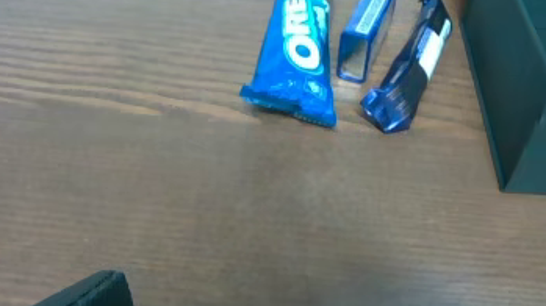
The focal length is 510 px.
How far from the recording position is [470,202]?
0.281 meters

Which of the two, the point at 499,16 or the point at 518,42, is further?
the point at 499,16

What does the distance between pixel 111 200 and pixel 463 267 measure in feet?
0.622

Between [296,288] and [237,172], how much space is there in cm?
8.0

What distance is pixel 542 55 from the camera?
0.240m

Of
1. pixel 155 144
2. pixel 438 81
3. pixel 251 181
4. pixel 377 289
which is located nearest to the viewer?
pixel 377 289

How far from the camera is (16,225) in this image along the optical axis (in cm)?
28.3

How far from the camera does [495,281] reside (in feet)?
0.812

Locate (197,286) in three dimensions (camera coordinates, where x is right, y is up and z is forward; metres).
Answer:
(-0.034, -0.063, 0.255)

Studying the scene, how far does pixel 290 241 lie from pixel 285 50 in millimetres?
120

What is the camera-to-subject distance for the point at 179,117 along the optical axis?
33.3 cm

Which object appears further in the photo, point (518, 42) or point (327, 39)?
point (327, 39)

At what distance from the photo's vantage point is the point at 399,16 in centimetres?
41.0

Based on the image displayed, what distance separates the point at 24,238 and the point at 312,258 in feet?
0.468

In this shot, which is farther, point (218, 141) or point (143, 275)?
point (218, 141)

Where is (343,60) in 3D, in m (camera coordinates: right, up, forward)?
(0.049, 0.065, 0.349)

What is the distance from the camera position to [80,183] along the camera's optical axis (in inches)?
11.81

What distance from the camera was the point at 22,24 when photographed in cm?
40.2

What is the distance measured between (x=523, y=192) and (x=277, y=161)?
146 mm

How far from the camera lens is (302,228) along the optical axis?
10.78 inches

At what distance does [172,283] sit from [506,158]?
7.55 inches

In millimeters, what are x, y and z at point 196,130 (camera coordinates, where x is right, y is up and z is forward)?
(-45, 14, 325)

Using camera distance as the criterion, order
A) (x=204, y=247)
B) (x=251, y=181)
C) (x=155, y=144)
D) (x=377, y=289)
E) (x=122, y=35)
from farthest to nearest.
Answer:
(x=122, y=35) > (x=155, y=144) > (x=251, y=181) > (x=204, y=247) > (x=377, y=289)
